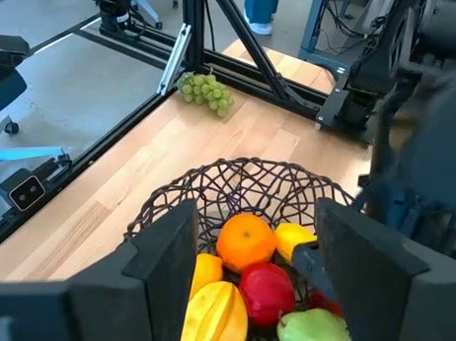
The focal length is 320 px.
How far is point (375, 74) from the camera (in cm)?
51.7
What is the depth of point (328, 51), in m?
2.231
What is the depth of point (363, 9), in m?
2.508
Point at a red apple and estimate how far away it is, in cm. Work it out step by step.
Pixel: (266, 287)
Edges: (244, 301), (292, 284)
Size in pixels = √((292 - 244)² + (301 - 284)²) = 51 px
Real size ≈ 5.8 cm
Distance from the camera = focal length · real size / size in pixels = 320 · 5.8 / 51 = 36.4 cm
